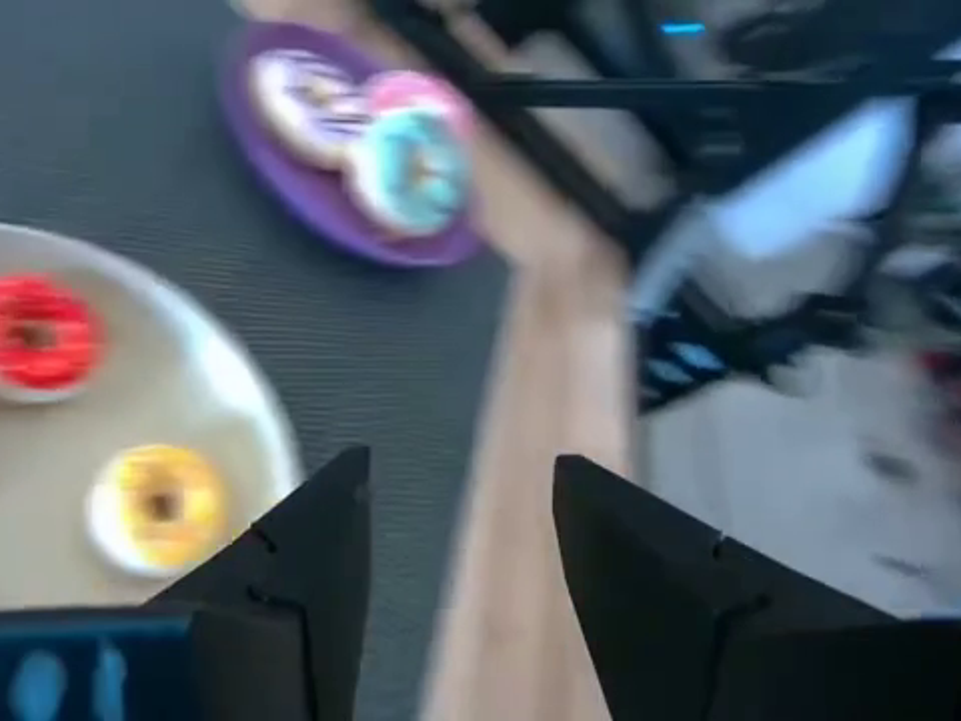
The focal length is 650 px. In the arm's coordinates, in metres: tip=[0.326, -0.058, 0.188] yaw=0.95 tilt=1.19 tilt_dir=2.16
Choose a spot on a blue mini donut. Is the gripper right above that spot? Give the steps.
Blue mini donut: at (411, 159)
Spot straight below the gripper: (85, 695)
Offset right in the image ≈ 0.089 m
Offset up in the image ≈ 0.343 m
Image right, in the arm's axes = (cos(yaw), sin(yaw)) = (cos(0.95), sin(0.95)) = (0.582, 0.813)
Image up, in the arm's axes = (-sin(yaw), cos(yaw)) = (-0.813, 0.582)
Move = offset right × image right + offset up × image up = 0.089 × (0.582, 0.813) + 0.343 × (-0.813, 0.582) = (-0.227, 0.272) m
New position = tip + move = (0.326, -0.058) + (-0.227, 0.272) = (0.099, 0.214) m
Distance to move = √((-0.227)² + 0.272²) = 0.354 m
Lined up (within 0.02 m)? 0.354 ≥ 0.02, so no
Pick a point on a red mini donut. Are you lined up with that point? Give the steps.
Red mini donut: at (23, 323)
Spot straight below the gripper: (85, 695)
Offset right in the image ≈ -0.069 m
Offset up in the image ≈ 0.118 m
Image right, in the arm's axes = (cos(yaw), sin(yaw)) = (cos(0.95), sin(0.95)) = (0.582, 0.813)
Image up, in the arm's axes = (-sin(yaw), cos(yaw)) = (-0.813, 0.582)
Move = offset right × image right + offset up × image up = -0.069 × (0.582, 0.813) + 0.118 × (-0.813, 0.582) = (-0.136, 0.013) m
New position = tip + move = (0.326, -0.058) + (-0.136, 0.013) = (0.190, -0.045) m
Distance to move = √((-0.136)² + 0.013²) = 0.137 m
Lined up (within 0.02 m)? 0.137 ≥ 0.02, so no
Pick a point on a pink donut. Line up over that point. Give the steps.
Pink donut: at (397, 89)
Spot straight below the gripper: (85, 695)
Offset right in the image ≈ 0.067 m
Offset up in the image ≈ 0.401 m
Image right, in the arm's axes = (cos(yaw), sin(yaw)) = (cos(0.95), sin(0.95)) = (0.582, 0.813)
Image up, in the arm's axes = (-sin(yaw), cos(yaw)) = (-0.813, 0.582)
Move = offset right × image right + offset up × image up = 0.067 × (0.582, 0.813) + 0.401 × (-0.813, 0.582) = (-0.287, 0.288) m
New position = tip + move = (0.326, -0.058) + (-0.287, 0.288) = (0.039, 0.230) m
Distance to move = √((-0.287)² + 0.288²) = 0.407 m
Lined up before the move (within 0.02 m)? 0.407 ≥ 0.02, so no
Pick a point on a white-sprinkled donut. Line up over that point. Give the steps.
White-sprinkled donut: at (309, 97)
Spot straight below the gripper: (85, 695)
Offset right in the image ≈ 0.014 m
Offset up in the image ≈ 0.359 m
Image right, in the arm's axes = (cos(yaw), sin(yaw)) = (cos(0.95), sin(0.95)) = (0.582, 0.813)
Image up, in the arm's axes = (-sin(yaw), cos(yaw)) = (-0.813, 0.582)
Move = offset right × image right + offset up × image up = 0.014 × (0.582, 0.813) + 0.359 × (-0.813, 0.582) = (-0.284, 0.220) m
New position = tip + move = (0.326, -0.058) + (-0.284, 0.220) = (0.042, 0.162) m
Distance to move = √((-0.284)² + 0.220²) = 0.359 m
Lined up before the move (within 0.02 m)? 0.359 ≥ 0.02, so no
